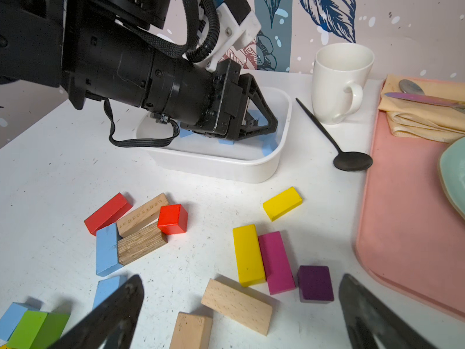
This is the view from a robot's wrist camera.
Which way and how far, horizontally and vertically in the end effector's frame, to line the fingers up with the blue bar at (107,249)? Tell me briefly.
It's 18.2 cm left and 11.6 cm down.
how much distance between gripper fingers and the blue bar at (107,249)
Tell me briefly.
About 25.1 cm from the blue bar at (107,249).
